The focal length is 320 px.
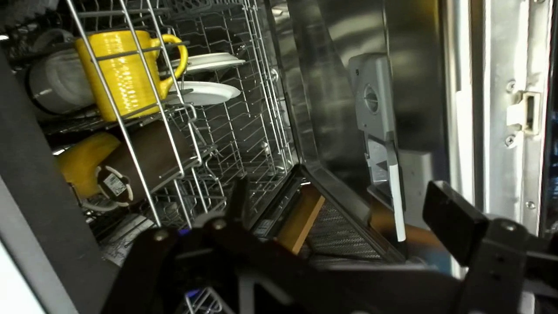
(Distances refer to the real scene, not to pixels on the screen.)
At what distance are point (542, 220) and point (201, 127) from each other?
2.579 feet

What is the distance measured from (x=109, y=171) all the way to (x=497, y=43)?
0.416 metres

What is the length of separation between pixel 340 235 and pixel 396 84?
85.5 centimetres

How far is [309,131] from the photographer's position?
2.653 feet

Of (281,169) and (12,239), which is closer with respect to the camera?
(12,239)

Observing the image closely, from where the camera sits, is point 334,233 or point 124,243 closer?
point 124,243

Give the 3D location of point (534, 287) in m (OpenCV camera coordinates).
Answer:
(0.090, 0.046, 0.113)

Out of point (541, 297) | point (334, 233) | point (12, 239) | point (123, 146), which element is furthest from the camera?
point (334, 233)

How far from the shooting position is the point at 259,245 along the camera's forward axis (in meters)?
0.095

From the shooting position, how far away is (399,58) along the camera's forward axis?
12.15 inches

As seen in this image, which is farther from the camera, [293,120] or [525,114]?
[293,120]

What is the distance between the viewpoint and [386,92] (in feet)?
1.197

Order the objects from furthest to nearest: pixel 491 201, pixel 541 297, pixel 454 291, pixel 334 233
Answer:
pixel 334 233 → pixel 491 201 → pixel 541 297 → pixel 454 291

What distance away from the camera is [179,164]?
1.287 ft

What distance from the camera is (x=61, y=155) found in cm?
46.7

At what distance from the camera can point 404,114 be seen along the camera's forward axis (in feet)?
1.080

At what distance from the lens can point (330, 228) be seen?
1117 mm

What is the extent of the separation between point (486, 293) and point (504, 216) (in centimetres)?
25.6

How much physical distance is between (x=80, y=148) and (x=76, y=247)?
0.264 metres

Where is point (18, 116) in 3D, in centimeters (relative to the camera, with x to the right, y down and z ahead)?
(-18.9, -2.9, 23.1)

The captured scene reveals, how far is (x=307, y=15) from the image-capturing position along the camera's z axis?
64.5cm

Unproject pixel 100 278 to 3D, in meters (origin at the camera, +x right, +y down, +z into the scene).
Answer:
(-0.156, 0.106, 0.279)

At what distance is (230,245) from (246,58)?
0.728 m
